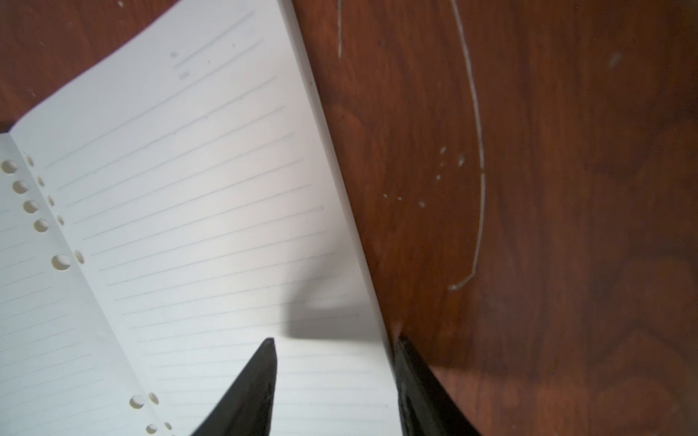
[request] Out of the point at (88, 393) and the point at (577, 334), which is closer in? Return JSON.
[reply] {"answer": "point at (577, 334)"}
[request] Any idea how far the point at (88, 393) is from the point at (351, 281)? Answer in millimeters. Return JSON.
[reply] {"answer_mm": 199}
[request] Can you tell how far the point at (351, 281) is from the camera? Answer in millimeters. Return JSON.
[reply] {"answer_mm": 89}
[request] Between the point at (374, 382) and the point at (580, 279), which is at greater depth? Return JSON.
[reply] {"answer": "point at (374, 382)"}
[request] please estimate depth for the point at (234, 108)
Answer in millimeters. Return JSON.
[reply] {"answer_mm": 83}
